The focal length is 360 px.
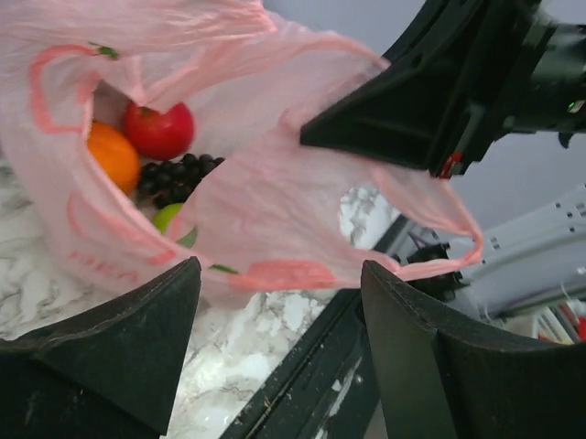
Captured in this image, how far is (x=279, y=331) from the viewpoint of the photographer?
0.458 m

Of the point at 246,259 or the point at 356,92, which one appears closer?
the point at 356,92

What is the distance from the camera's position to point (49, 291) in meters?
0.314

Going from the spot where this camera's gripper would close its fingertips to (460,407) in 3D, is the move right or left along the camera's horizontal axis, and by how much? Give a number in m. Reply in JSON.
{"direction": "right", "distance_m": 0.036}

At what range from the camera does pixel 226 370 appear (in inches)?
15.33

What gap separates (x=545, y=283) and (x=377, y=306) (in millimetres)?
798

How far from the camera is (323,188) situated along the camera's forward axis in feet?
0.787

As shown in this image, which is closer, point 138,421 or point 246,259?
point 138,421

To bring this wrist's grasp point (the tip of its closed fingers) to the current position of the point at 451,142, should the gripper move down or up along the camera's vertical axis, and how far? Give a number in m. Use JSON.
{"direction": "up", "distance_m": 0.063}

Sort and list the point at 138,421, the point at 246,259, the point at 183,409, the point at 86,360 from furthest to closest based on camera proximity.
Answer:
the point at 183,409, the point at 246,259, the point at 138,421, the point at 86,360

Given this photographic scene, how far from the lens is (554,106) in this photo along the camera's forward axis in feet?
0.599

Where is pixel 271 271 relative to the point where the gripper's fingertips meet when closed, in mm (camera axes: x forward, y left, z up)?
(112, 11, -16)

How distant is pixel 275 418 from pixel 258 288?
22.9 cm

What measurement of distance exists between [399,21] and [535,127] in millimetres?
647

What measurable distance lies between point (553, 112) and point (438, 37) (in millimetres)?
75

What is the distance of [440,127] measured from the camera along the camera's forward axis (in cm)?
19.4

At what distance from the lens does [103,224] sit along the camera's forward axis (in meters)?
0.223

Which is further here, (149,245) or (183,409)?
(183,409)

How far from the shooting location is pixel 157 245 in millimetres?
232

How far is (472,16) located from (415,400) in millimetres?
157

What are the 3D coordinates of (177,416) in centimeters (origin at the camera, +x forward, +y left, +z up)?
(33.7, 11.2, -18.3)

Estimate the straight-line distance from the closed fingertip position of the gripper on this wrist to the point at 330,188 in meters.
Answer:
0.105

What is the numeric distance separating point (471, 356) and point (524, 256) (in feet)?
1.694

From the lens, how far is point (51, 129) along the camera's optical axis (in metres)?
0.234

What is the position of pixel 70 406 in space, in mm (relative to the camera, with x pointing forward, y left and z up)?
(66, 42, -34)

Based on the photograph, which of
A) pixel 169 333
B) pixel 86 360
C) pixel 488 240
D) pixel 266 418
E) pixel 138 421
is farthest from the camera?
pixel 488 240

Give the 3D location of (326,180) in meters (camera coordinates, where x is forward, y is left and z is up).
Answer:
(0.238, -0.021, 0.029)
